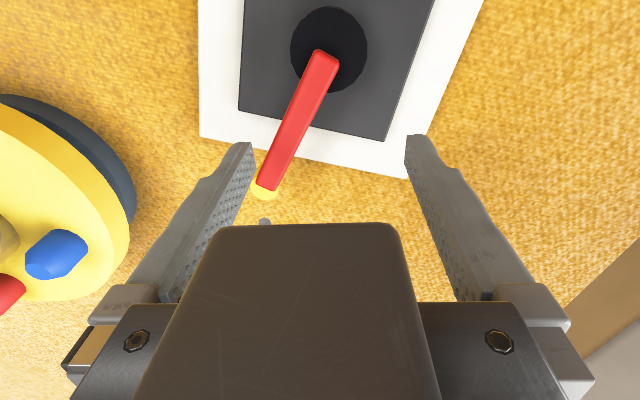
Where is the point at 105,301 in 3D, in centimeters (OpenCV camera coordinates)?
(-5.4, 2.5, 7.8)

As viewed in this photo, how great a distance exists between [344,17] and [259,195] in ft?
0.40

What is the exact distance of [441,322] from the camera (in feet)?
0.19

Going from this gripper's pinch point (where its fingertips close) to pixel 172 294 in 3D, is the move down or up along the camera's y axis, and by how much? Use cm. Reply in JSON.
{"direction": "down", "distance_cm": 5.1}

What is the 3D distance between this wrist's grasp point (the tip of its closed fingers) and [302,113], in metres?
0.03

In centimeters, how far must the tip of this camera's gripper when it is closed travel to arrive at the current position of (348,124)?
6.6

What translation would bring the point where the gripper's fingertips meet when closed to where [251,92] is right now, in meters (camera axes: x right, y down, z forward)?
(-0.052, -0.048, 0.047)

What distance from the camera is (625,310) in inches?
57.61

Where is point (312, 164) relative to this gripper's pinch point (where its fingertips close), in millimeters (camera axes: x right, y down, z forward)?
(-11, -4, 93)

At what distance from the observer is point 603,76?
21.3cm

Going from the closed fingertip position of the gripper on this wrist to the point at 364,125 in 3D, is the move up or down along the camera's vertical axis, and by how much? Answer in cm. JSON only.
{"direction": "up", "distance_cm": 2.8}

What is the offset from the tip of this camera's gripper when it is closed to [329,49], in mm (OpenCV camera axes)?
(1, -59, 7)

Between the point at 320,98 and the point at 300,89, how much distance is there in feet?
0.04

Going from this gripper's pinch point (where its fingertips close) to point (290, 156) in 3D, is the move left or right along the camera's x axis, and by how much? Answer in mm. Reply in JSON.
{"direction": "left", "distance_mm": 23}

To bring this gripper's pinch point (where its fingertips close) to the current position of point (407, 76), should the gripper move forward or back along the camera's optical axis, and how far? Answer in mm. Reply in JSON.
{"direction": "forward", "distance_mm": 37}

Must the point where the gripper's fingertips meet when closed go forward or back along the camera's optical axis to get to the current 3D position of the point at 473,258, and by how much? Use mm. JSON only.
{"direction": "back", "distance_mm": 81}

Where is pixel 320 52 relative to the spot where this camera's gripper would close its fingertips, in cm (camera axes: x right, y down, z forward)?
(-0.4, -5.3, -0.1)

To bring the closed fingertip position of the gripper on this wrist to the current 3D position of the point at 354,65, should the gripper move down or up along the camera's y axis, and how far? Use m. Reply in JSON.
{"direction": "up", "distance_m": 0.052}

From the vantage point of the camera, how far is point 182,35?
0.21 meters

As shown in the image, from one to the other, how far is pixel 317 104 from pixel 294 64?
2.6 centimetres
